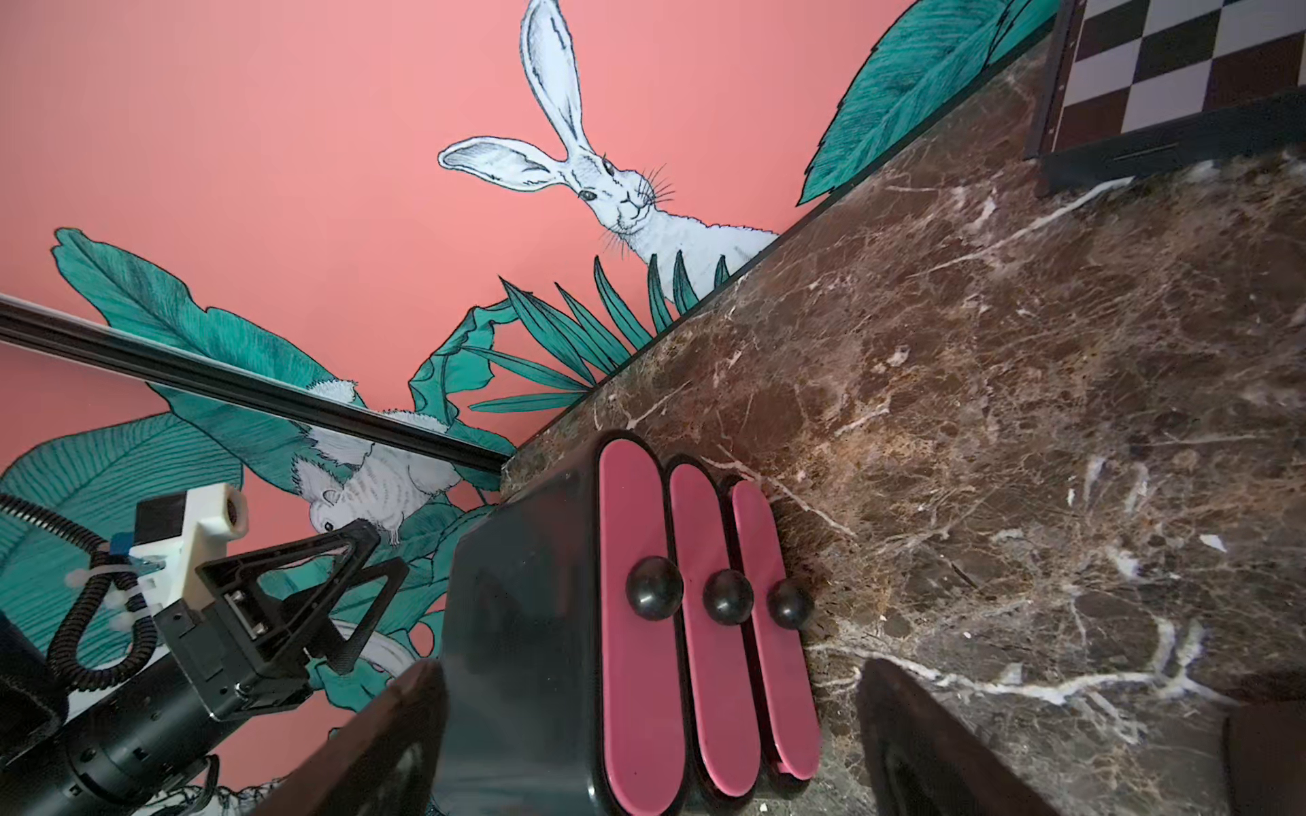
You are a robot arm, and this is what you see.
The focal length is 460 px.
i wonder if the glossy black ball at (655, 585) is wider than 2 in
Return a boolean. false
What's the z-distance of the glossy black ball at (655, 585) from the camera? about 9.1 in
